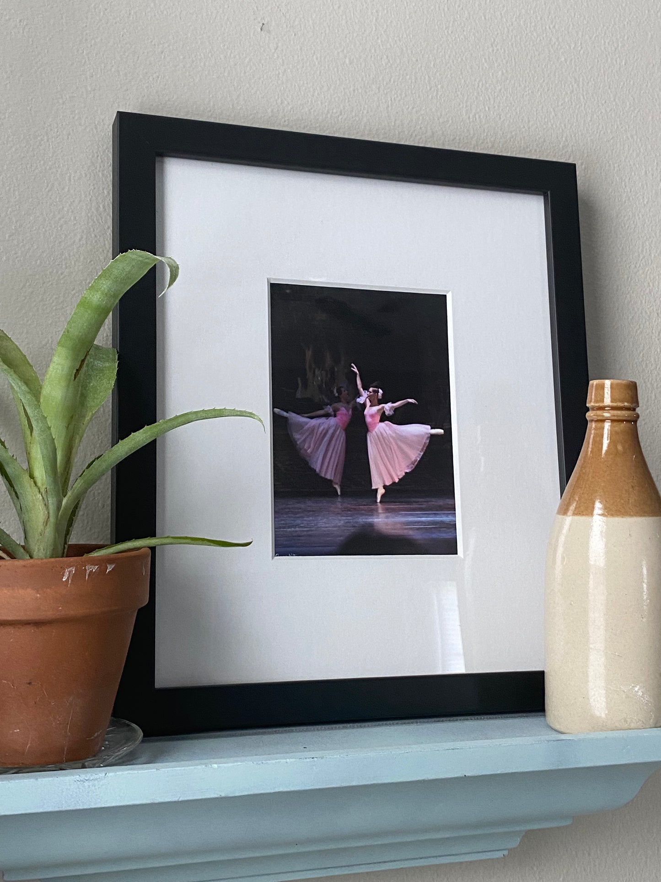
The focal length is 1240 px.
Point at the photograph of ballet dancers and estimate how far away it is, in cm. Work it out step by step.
Location: (360, 422)
Opposite edges: (351, 288), (370, 552)
Size in pixels = √((370 − 351)² + (552 − 288)²) = 265 px
Actual size ≈ 12.9 cm
Distance from the camera = focal length × actual size / size in pixels = 1240 × 12.9 / 265 = 60.4 cm
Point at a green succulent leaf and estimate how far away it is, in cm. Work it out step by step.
Location: (83, 340)
Opposite edges: (33, 443), (133, 251)
Size in pixels = √((133 − 33)² + (443 − 251)²) = 216 px
Actual size ≈ 9.0 cm
Distance from the camera = focal length × actual size / size in pixels = 1240 × 9.0 / 216 = 51.7 cm
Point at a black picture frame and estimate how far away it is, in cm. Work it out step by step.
Location: (143, 408)
Opposite edges: (288, 725), (341, 138)
Size in pixels = √((341 − 288)² + (725 − 138)²) = 589 px
Actual size ≈ 27.9 cm
Distance from the camera = focal length × actual size / size in pixels = 1240 × 27.9 / 589 = 58.7 cm
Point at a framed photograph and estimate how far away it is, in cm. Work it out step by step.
Location: (351, 417)
Opposite edges: (338, 722), (347, 139)
Size in pixels = √((347 − 338)² + (722 − 139)²) = 583 px
Actual size ≈ 28.1 cm
Distance from the camera = focal length × actual size / size in pixels = 1240 × 28.1 / 583 = 59.8 cm
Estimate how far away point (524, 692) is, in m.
0.61
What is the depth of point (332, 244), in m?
0.61
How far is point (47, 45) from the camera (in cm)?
60.2
